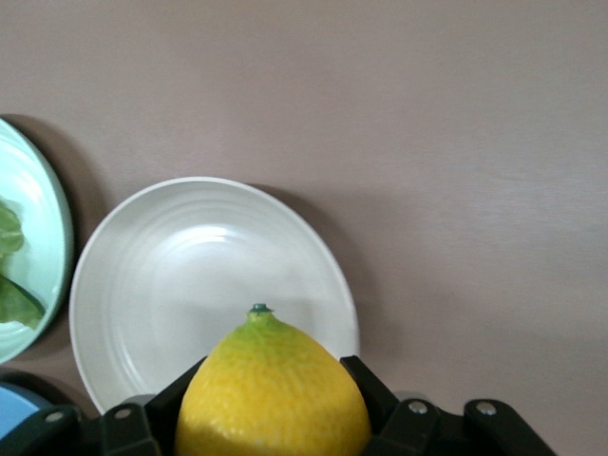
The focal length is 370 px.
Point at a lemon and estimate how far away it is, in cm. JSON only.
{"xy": [269, 394], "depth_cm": 9.9}
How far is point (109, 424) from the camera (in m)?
0.10
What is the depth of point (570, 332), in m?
0.21
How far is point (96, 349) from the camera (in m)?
0.26
